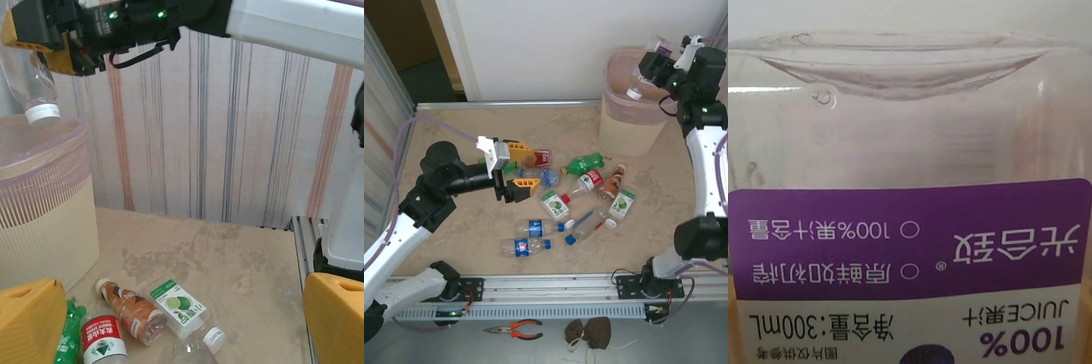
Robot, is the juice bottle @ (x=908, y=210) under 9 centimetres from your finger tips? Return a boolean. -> true
